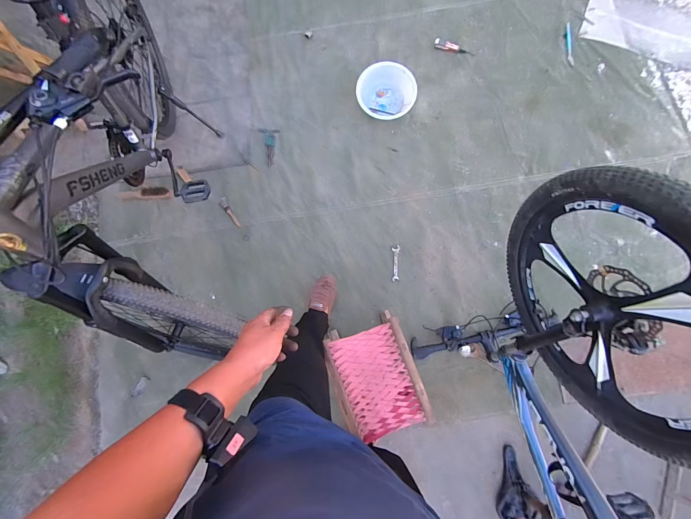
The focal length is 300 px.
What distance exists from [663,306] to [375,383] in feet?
2.143

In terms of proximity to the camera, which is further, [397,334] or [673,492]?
[673,492]

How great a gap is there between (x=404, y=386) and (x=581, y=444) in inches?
28.36

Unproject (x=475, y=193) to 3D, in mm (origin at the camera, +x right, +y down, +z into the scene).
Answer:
(547, -278, 1277)

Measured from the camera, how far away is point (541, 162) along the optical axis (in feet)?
4.214

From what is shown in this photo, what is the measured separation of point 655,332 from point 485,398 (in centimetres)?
72.7

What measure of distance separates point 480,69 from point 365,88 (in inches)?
20.91

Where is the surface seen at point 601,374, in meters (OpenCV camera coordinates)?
(0.539, 0.241, 0.640)

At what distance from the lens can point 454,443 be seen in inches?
44.92

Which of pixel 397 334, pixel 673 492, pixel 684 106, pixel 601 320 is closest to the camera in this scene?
pixel 601 320

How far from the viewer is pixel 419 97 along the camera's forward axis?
4.425 feet

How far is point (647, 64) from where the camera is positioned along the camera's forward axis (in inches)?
53.05

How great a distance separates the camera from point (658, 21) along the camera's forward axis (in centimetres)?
137.3

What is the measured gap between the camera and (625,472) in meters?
1.093

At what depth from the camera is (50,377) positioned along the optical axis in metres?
1.224

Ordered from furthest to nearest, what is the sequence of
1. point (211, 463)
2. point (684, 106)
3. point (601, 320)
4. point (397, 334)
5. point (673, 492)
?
1. point (684, 106)
2. point (673, 492)
3. point (397, 334)
4. point (601, 320)
5. point (211, 463)

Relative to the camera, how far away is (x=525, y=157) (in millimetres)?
1296

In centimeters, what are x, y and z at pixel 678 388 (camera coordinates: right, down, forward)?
(122.0, 47.3, 111.5)

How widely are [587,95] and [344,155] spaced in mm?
1095

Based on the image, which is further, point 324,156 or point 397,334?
point 324,156

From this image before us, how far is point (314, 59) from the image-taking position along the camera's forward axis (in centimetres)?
138.9

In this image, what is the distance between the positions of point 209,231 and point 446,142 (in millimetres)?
1089

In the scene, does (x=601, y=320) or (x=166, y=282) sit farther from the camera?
(x=166, y=282)
